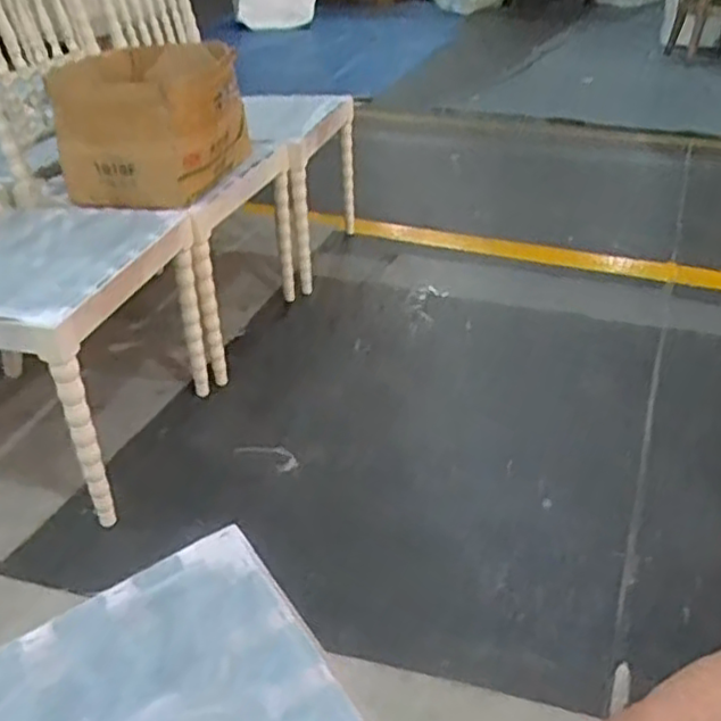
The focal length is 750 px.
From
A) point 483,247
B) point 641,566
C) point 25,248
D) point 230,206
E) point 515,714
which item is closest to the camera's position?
point 515,714

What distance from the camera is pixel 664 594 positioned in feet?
3.888

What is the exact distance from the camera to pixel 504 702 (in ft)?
3.482

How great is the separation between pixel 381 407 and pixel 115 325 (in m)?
0.727

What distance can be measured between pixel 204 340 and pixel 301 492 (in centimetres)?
45.2

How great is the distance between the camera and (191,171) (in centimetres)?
152.2

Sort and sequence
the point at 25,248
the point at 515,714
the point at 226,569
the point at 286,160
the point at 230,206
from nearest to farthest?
the point at 226,569 < the point at 515,714 < the point at 25,248 < the point at 230,206 < the point at 286,160

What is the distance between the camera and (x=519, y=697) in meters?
1.073

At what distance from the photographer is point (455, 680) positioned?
1098 mm

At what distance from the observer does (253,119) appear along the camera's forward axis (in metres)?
2.222

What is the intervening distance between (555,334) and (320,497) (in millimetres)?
742

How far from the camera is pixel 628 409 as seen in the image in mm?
1668

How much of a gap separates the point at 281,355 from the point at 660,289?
1.033m

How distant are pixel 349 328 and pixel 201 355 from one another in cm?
40.6

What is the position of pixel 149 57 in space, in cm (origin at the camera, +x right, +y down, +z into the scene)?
(-45.8, -65.8, 163.9)

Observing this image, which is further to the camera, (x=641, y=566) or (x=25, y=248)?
(x=25, y=248)

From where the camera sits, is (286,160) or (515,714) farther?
(286,160)

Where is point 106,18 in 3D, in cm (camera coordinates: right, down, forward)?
(-60.1, -80.8, 178.5)

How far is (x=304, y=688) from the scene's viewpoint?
60.8cm

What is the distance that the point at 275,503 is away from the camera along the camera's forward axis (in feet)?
4.687

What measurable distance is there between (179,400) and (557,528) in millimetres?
882

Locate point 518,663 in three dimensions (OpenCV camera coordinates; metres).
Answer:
(0.233, 0.448, 1.116)

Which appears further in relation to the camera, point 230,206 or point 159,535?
point 230,206
